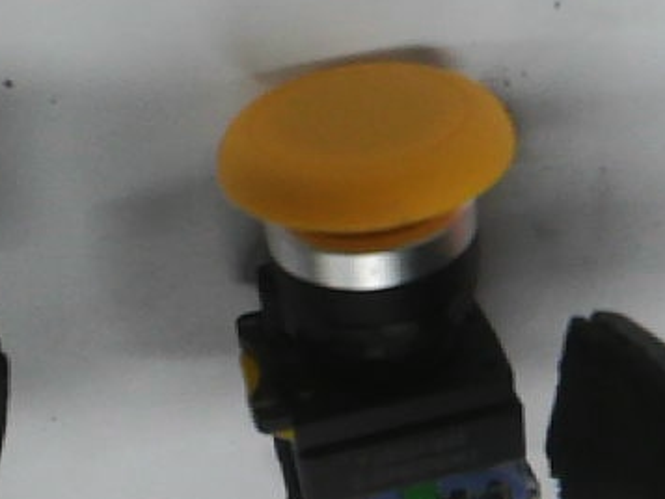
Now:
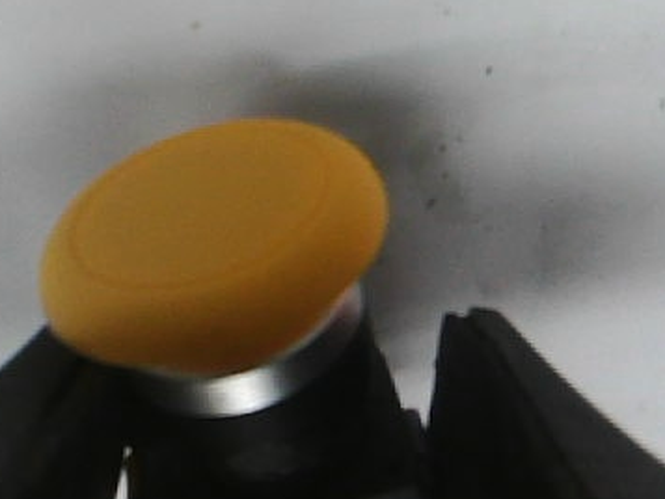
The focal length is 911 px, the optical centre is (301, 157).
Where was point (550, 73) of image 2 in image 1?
[617, 11]
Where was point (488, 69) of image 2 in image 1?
[557, 5]
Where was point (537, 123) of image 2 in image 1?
[601, 63]
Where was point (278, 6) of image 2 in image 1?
out of view
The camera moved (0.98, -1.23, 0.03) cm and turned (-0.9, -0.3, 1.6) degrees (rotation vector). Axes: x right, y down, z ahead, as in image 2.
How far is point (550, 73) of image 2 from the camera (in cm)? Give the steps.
In image 1: (617, 11)
Lens distortion: small
With the camera's turn undone = (617, 11) rotated by (0.9, 0.3, -1.6) degrees = (619, -13)
Parallax in y = -13 - 73 = -86 px
Pixels from centre = -13 - 157 = -170 px
Depth = (focal length * move down - pixels from centre * move ahead) / parallax = (911 * (-1.23) - (-170) * 0.03) / (-86) = (-1120.53 - (-5.1)) / (-86) = -1115.43 / (-86) = 13.0 cm
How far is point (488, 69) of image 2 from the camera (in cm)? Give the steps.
In image 1: (557, 5)
Lens distortion: small
With the camera's turn undone = (557, 5) rotated by (0.9, 0.3, -1.6) degrees = (558, -17)
Parallax in y = -17 - 69 = -86 px
Pixels from centre = -17 - 157 = -174 px
Depth = (focal length * move down - pixels from centre * move ahead) / parallax = (911 * (-1.23) - (-174) * 0.03) / (-86) = (-1120.53 - (-5.22)) / (-86) = -1115.31 / (-86) = 13.0 cm
